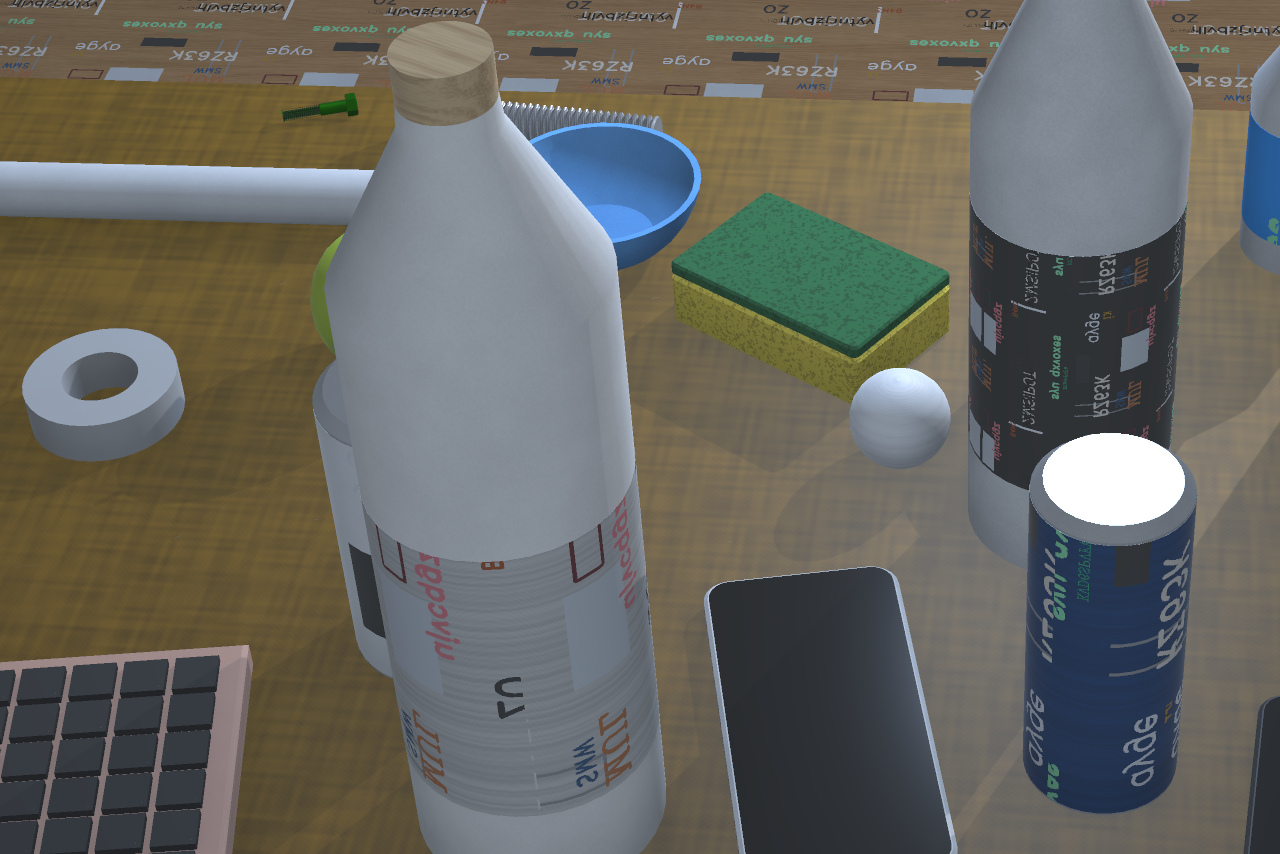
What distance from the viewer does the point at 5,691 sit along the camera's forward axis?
40.36 inches

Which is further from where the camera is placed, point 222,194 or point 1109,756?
point 222,194

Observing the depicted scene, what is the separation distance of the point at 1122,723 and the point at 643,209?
0.41 metres

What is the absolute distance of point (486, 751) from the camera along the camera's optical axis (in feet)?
2.99

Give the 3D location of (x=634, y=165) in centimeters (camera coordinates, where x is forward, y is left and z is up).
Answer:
(125.4, 0.2, 11.7)

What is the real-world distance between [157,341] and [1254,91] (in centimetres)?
46.8

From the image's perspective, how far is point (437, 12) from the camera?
299.3cm

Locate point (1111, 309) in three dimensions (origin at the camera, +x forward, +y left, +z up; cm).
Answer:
(97.6, -16.4, 4.1)

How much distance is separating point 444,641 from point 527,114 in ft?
1.46

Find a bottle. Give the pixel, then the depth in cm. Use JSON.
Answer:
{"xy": [497, 473], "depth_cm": 83.3}

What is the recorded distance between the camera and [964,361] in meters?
1.16

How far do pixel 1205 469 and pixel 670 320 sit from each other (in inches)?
9.38

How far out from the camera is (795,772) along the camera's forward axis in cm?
97.9

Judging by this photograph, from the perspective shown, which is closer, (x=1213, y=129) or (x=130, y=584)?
(x=130, y=584)

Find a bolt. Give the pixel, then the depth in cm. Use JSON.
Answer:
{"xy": [325, 108], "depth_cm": 132.8}

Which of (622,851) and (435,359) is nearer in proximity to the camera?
(435,359)

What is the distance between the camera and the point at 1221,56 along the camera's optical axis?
9.260 ft

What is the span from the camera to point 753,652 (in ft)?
3.37

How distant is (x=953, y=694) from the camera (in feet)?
3.33
